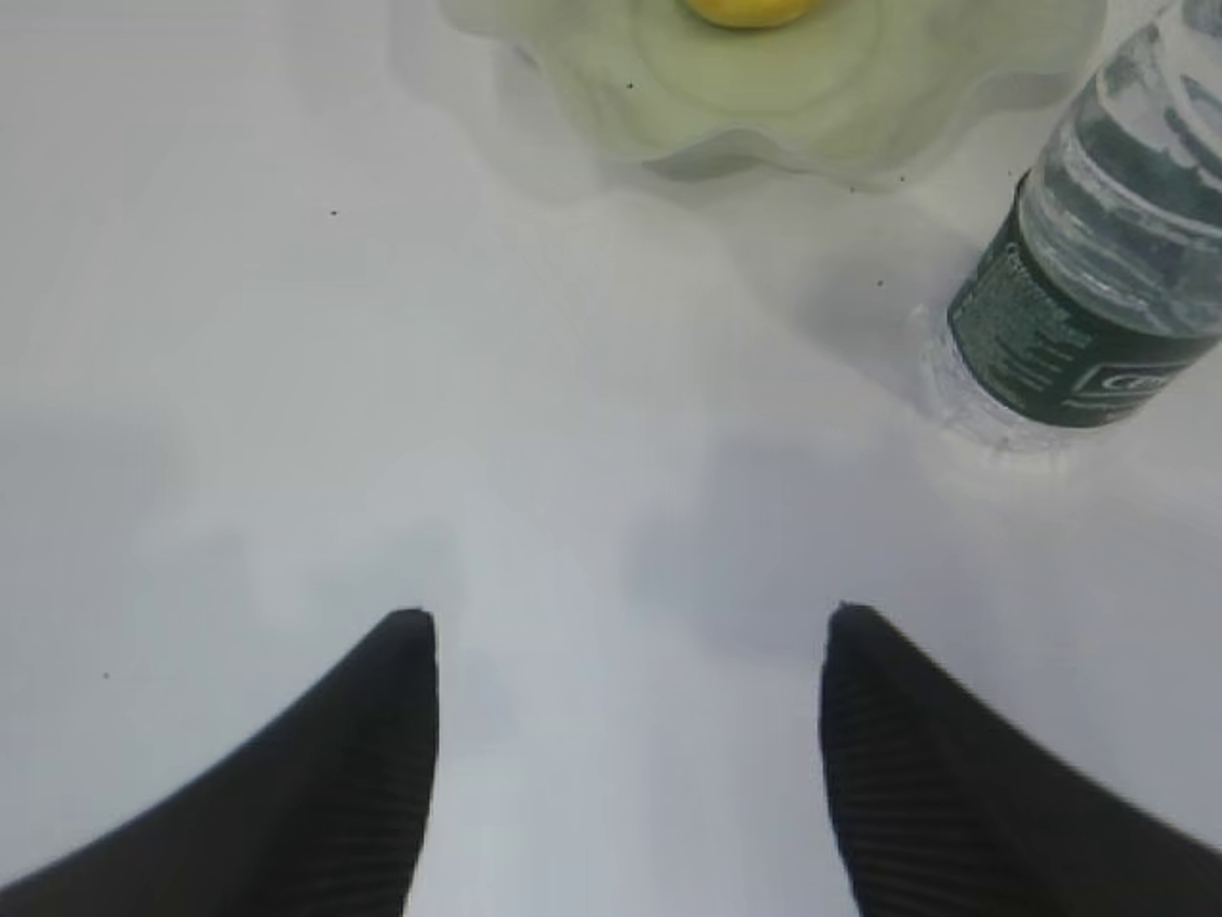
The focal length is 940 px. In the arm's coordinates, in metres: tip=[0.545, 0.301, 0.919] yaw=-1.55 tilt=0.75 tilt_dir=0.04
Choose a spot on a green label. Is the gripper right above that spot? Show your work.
Green label: pixel (1066, 367)
Where the gripper would land: (630, 746)
Gap right in the picture ≈ 0.108 m
Gap up in the picture ≈ 0.087 m
Picture right, in the arm's axes = (cos(yaw), sin(yaw)) = (cos(-1.55), sin(-1.55)) = (0.021, -1.000)
Picture up, in the arm's axes = (-sin(yaw), cos(yaw)) = (1.000, 0.021)
Move = gap right × picture right + gap up × picture up = 0.108 × (0.021, -1.000) + 0.087 × (1.000, 0.021) = (0.089, -0.106) m
New position = tip + move = (0.545, 0.301) + (0.089, -0.106) = (0.634, 0.195) m
Length of the move = √(0.089² + (-0.106)²) = 0.138 m
Lined up (within 0.02 m)? 0.138 ≥ 0.02, so no
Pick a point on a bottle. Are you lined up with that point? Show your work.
Bottle: pixel (1089, 304)
Where the gripper would land: (630, 746)
Gap right in the picture ≈ 0.104 m
Gap up in the picture ≈ 0.091 m
Picture right, in the arm's axes = (cos(yaw), sin(yaw)) = (cos(-1.55), sin(-1.55)) = (0.021, -1.000)
Picture up, in the arm's axes = (-sin(yaw), cos(yaw)) = (1.000, 0.021)
Move = gap right × picture right + gap up × picture up = 0.104 × (0.021, -1.000) + 0.091 × (1.000, 0.021) = (0.093, -0.102) m
New position = tip + move = (0.545, 0.301) + (0.093, -0.102) = (0.638, 0.199) m
Length of the move = √(0.093² + (-0.102)²) = 0.138 m
Lined up (within 0.02 m)? 0.138 ≥ 0.02, so no
